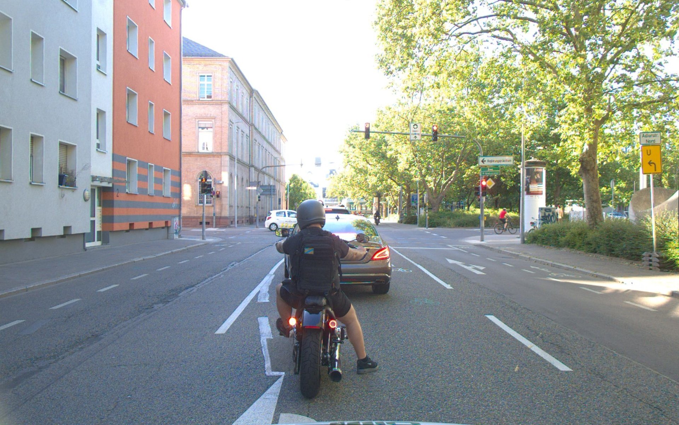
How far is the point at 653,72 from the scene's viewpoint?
21.0 meters

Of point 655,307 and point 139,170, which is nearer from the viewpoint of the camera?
point 655,307

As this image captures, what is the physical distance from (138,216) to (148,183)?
185cm

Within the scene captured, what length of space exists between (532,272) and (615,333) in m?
7.78

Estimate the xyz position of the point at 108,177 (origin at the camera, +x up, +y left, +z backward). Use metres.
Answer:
(1.10, 8.84, -21.29)

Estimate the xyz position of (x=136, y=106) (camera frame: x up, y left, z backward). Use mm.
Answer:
(4199, 8933, -24466)

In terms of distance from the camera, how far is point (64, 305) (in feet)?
31.7

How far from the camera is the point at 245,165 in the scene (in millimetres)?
56960

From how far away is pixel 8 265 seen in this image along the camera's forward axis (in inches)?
582

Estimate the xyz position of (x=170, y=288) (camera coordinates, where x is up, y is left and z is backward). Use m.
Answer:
(-1.55, 3.59, -11.76)

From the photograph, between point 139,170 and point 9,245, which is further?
point 139,170

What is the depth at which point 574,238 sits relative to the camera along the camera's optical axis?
21.2m

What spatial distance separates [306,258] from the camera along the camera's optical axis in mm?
4895

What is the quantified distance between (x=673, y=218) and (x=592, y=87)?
5.85 meters

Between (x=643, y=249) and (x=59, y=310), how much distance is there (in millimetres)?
14989

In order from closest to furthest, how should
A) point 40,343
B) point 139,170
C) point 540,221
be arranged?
point 40,343, point 139,170, point 540,221

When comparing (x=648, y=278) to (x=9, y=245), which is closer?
(x=648, y=278)

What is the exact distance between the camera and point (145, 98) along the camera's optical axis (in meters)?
25.3

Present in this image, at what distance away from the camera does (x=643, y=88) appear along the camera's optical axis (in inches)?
834

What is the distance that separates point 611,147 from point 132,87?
21.6 m

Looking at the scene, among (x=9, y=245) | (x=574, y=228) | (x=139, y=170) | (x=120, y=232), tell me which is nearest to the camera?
(x=9, y=245)

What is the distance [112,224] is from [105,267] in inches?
280

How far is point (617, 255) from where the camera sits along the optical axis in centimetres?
1811
